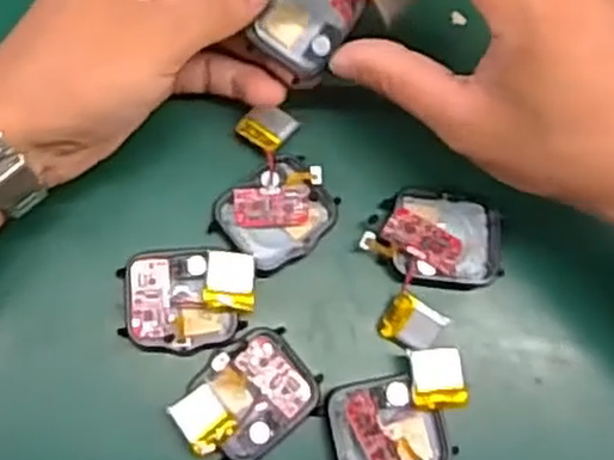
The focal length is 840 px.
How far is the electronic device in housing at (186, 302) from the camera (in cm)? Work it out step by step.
Endpoints: (123, 302), (253, 302)
True size ≈ 5.1 cm
Apparent size = 253 - 123 = 130 px
Distance = focal length · true size / apparent size = 840 · 5.1 / 130 = 33.0 cm
